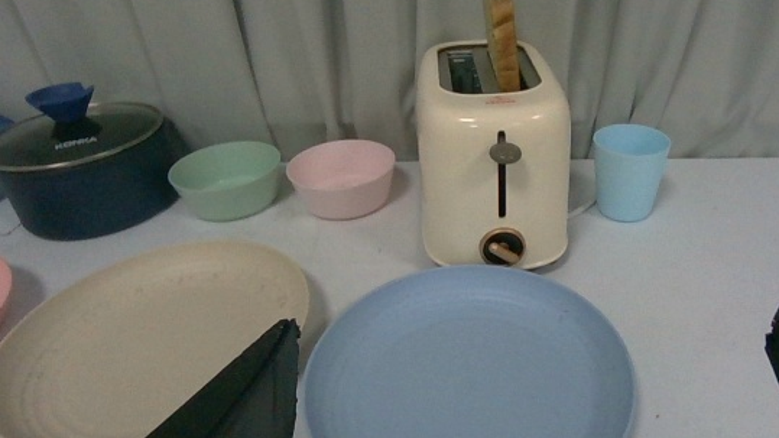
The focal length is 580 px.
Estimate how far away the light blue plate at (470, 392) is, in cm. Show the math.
True size ≈ 21.8 cm
Edges: (305, 396), (633, 396)
Apparent size = 633 − 305 = 328 px
Depth = focal length × true size ÷ apparent size = 580 × 21.8 ÷ 328 = 38.5 cm
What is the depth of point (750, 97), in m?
0.660
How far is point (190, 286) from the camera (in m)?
0.515
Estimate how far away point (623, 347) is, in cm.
40.9
